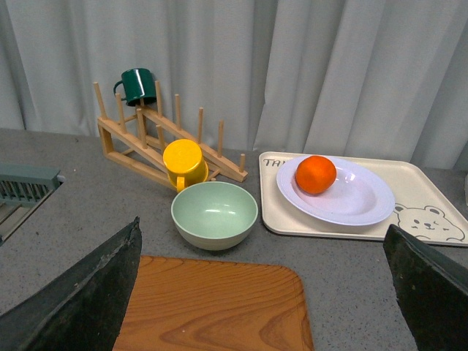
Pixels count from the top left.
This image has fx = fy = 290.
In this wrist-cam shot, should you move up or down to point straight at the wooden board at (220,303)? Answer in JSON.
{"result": "down"}

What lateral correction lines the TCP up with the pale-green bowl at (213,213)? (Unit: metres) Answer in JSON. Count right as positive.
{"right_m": -0.045}

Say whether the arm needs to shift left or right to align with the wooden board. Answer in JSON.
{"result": "left"}

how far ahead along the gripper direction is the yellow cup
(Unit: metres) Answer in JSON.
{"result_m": 0.364}

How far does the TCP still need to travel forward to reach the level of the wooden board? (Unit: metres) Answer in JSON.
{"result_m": 0.166}

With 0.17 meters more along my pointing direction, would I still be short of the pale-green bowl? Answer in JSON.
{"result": true}

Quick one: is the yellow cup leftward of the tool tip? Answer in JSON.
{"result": true}

